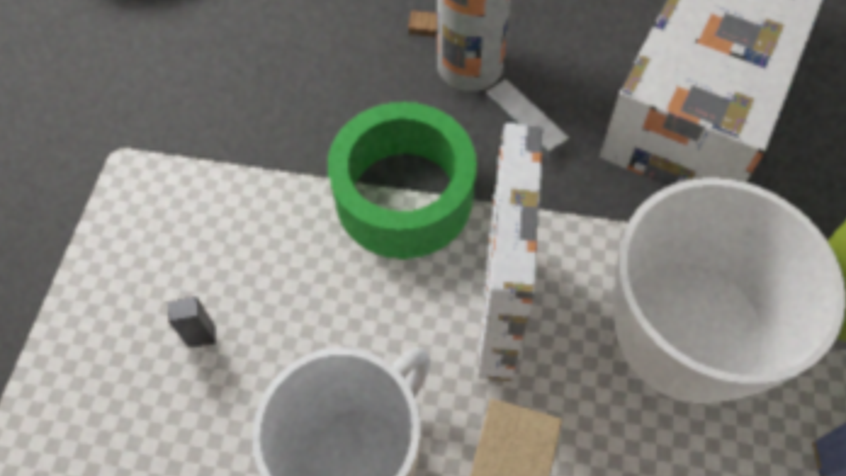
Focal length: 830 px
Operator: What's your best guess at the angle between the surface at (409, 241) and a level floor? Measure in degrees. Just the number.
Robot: 90
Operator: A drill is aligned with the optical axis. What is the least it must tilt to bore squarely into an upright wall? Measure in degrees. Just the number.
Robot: 64
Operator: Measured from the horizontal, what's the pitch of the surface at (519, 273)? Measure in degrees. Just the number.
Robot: 0
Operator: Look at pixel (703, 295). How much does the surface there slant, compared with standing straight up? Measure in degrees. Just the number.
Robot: 90
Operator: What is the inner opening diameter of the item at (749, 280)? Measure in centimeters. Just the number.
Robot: 12.0
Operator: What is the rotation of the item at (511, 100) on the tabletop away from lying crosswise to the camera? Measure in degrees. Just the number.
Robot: 51
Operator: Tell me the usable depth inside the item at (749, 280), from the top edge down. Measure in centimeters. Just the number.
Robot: 8.8
